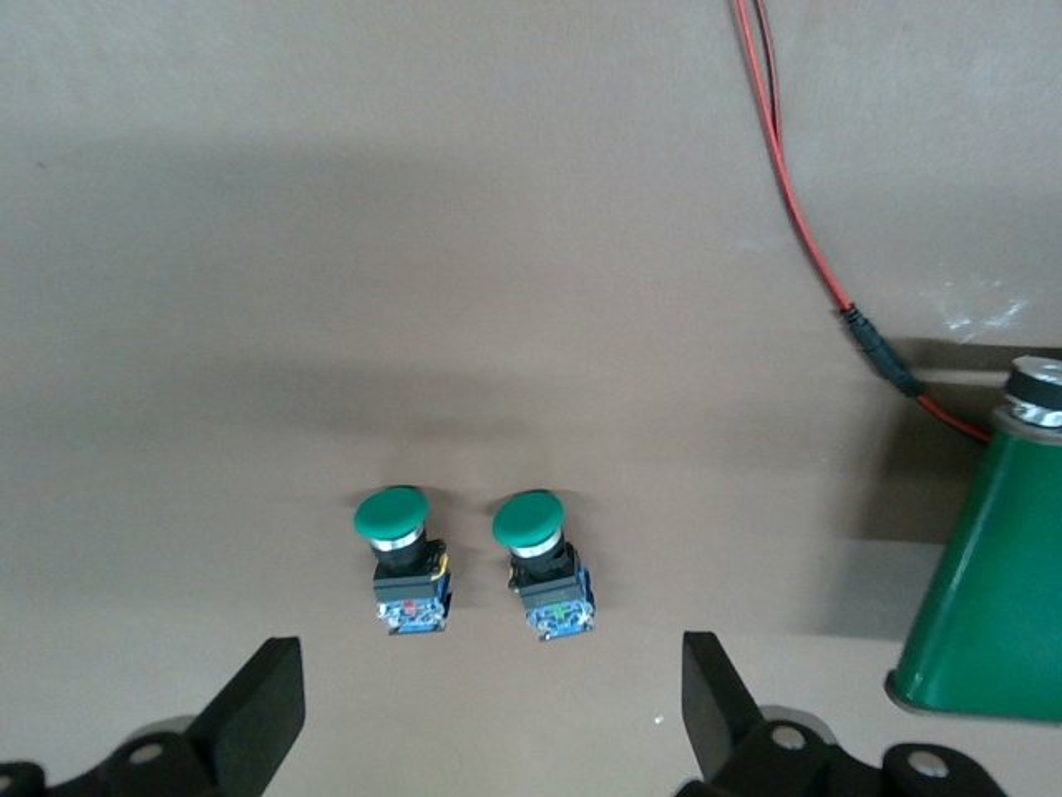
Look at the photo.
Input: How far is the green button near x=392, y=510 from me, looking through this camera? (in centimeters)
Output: 33.0 centimeters
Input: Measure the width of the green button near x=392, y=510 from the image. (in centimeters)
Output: 3.7 centimeters
